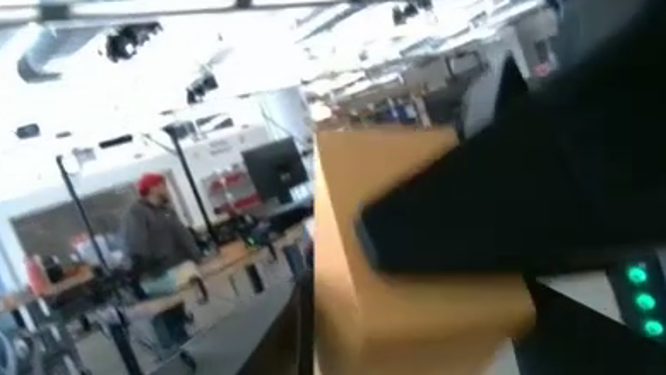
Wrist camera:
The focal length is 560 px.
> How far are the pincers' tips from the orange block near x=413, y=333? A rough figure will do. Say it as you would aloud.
Twenty-three millimetres
